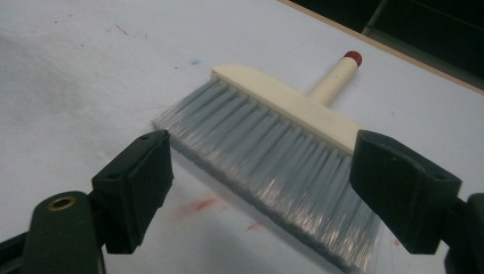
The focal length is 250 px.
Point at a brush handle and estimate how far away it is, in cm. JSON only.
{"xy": [331, 83], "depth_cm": 24.1}
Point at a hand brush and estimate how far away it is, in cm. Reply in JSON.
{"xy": [260, 134], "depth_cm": 17.2}
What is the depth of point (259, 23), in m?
0.343
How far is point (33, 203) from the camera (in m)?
0.122
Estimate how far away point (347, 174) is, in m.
0.162
